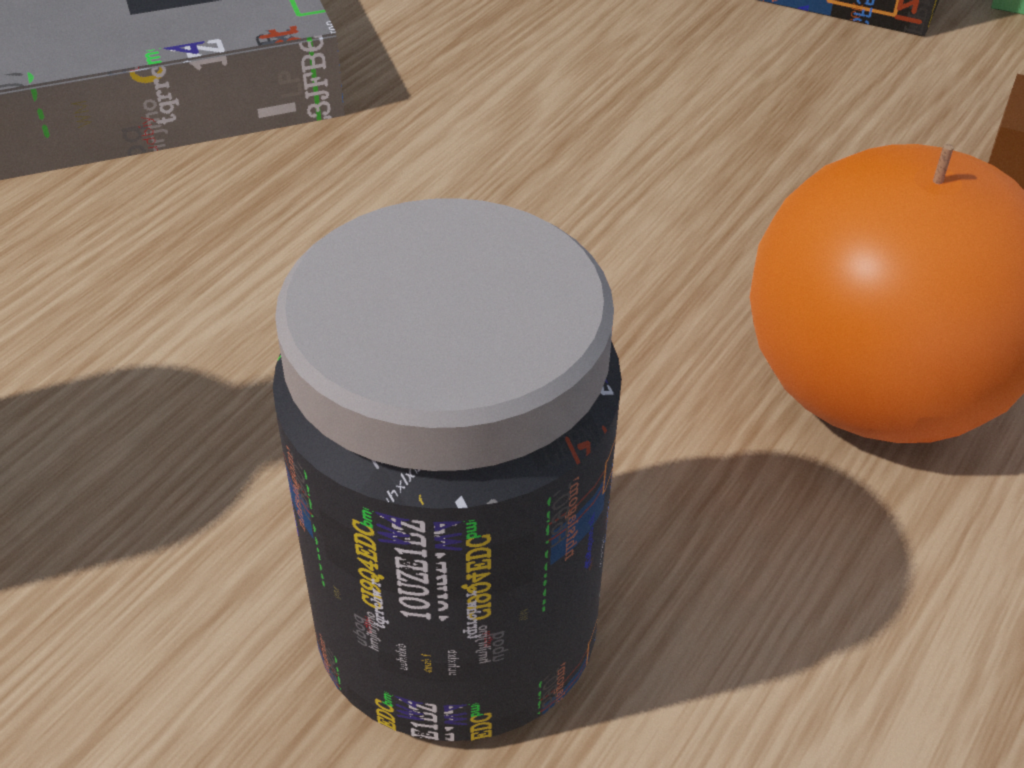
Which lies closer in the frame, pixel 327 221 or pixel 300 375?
pixel 300 375

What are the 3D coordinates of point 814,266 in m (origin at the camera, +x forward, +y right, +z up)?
(0.314, 0.075, 0.029)

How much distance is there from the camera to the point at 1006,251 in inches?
11.99

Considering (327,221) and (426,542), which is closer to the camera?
(426,542)

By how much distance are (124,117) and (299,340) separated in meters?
0.244

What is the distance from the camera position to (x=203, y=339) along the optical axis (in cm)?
37.9

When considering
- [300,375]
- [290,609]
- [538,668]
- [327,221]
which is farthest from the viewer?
[327,221]

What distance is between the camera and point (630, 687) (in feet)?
0.978

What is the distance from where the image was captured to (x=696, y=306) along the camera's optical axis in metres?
0.391

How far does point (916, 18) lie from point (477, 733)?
353mm

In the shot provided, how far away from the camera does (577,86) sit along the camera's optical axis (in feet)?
1.564

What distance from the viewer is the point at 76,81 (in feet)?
1.370

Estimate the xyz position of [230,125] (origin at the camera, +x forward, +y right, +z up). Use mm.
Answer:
(448, -99, 91)

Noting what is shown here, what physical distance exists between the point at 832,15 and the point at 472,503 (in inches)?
14.25

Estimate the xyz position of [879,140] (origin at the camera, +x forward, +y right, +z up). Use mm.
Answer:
(454, 131, 87)

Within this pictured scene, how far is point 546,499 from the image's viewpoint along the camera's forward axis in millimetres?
230

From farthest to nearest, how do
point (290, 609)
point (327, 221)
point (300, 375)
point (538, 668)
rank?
point (327, 221) → point (290, 609) → point (538, 668) → point (300, 375)

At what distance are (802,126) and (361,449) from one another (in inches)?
11.49

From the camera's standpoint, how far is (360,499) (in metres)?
0.227

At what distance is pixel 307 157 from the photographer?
44.4 cm

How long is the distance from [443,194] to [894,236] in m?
0.171

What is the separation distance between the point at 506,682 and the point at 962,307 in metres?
0.139
